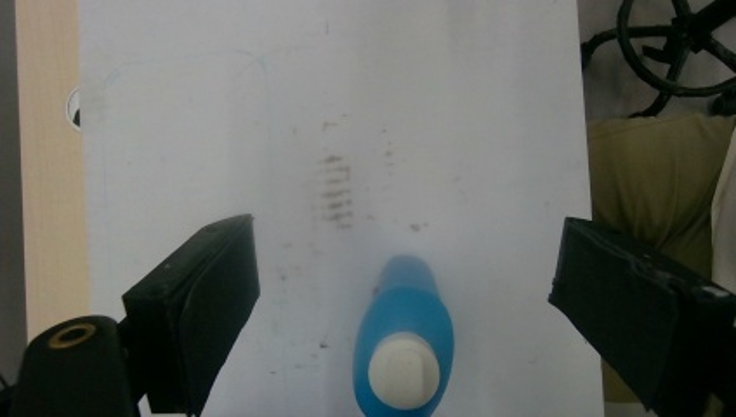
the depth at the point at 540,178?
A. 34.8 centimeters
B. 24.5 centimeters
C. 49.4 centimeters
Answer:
A. 34.8 centimeters
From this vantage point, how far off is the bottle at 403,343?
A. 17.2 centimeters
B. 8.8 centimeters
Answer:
A. 17.2 centimeters
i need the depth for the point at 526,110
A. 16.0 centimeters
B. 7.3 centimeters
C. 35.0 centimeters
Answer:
C. 35.0 centimeters
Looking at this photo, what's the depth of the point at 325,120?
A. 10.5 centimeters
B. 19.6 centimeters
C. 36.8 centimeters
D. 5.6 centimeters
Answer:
C. 36.8 centimeters
